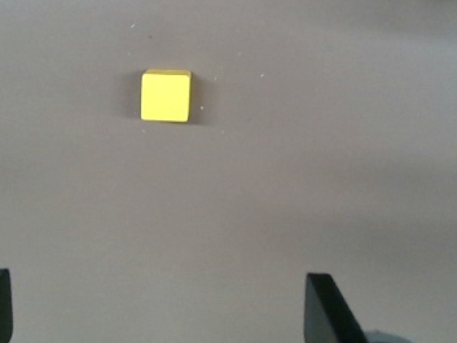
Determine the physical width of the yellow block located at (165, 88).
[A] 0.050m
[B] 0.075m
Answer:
[A] 0.050m
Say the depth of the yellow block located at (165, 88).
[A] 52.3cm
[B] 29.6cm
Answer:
[A] 52.3cm
